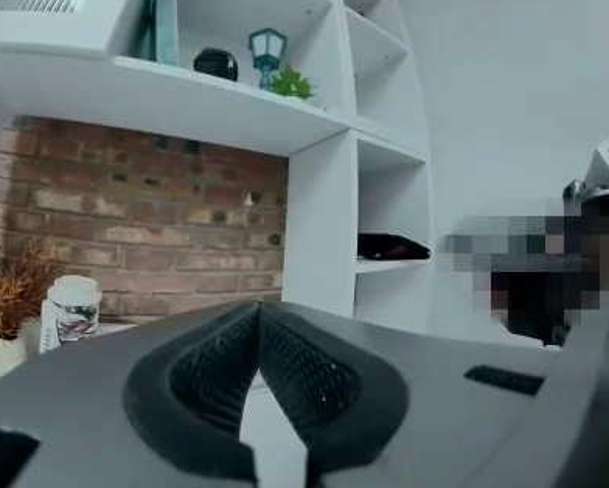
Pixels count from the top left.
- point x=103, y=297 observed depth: 426 millimeters
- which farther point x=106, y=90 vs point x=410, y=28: point x=410, y=28
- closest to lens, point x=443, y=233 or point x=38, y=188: point x=38, y=188
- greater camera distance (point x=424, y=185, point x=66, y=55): point x=424, y=185
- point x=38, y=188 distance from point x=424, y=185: 913 millimeters
